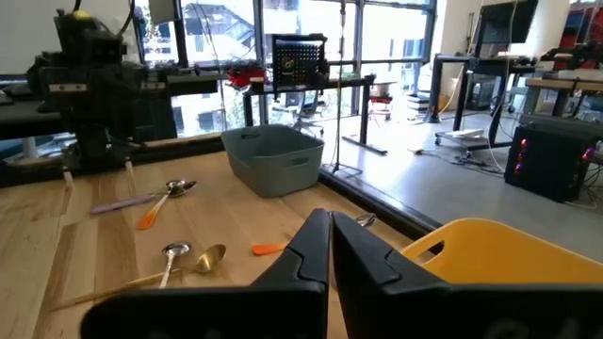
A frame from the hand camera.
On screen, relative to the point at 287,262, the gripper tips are higher.
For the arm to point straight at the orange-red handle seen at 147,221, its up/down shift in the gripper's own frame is 17.4 cm down.
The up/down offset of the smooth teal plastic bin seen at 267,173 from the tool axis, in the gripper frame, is 12.6 cm down.
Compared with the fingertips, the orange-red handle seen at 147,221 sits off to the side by 24.8 cm to the left.
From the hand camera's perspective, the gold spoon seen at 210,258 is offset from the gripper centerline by 16.7 cm down.
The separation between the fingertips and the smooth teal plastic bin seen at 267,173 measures 39.9 cm.
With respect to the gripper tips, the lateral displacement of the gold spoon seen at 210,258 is 12.4 cm to the left.
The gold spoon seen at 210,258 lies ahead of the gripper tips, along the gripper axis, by 20.2 cm.
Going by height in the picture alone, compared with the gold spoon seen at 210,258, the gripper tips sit higher.
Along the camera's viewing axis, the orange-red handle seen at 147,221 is 45.1 cm out.
